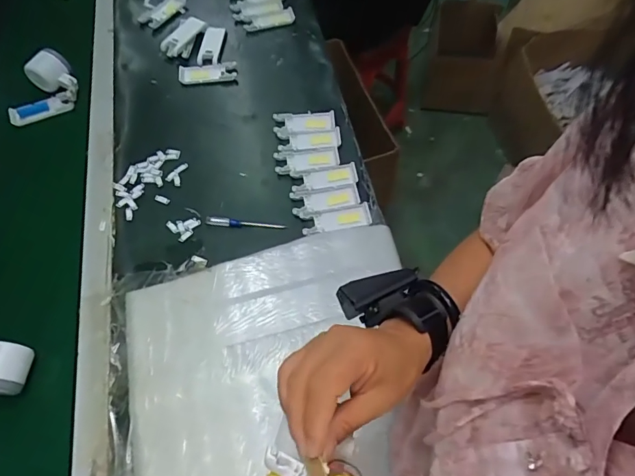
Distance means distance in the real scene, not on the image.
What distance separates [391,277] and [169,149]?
0.49 m

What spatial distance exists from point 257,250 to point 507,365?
43.1 centimetres

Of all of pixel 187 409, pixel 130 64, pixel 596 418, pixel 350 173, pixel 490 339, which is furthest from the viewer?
pixel 130 64

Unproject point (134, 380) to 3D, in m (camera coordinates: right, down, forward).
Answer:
(-0.228, 0.178, 0.548)

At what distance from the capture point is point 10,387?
20.58 inches

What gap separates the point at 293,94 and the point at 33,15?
3.694 feet

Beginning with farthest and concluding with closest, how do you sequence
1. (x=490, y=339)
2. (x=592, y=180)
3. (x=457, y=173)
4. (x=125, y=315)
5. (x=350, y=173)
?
(x=457, y=173)
(x=350, y=173)
(x=125, y=315)
(x=490, y=339)
(x=592, y=180)

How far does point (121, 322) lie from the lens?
0.59 meters

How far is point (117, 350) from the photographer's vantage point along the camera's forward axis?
22.22 inches

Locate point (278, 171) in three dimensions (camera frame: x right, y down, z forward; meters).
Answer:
(-0.064, -0.107, 0.707)

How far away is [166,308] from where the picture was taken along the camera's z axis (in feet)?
1.94

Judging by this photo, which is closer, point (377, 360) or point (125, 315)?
point (377, 360)

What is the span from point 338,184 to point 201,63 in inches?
14.50

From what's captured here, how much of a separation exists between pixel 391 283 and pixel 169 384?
1.059 ft

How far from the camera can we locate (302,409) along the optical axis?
28.3 cm

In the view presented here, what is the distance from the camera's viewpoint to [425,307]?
14.16 inches

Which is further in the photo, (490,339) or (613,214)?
(490,339)

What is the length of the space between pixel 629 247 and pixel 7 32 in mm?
1767

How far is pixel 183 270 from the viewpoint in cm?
63.0

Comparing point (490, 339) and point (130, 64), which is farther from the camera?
point (130, 64)

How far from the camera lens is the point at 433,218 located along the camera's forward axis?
61.58 inches

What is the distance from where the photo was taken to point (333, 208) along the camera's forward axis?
0.68 metres

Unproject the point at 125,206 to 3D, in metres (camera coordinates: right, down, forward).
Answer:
(-0.297, -0.048, 0.680)
